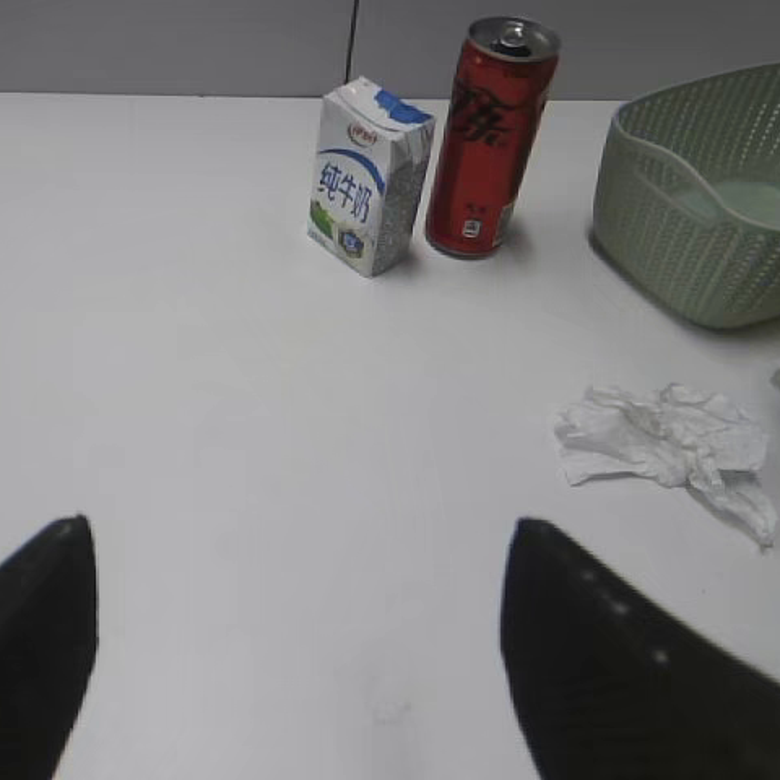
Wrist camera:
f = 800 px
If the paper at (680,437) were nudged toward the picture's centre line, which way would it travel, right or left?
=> left
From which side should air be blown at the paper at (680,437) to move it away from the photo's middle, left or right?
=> left
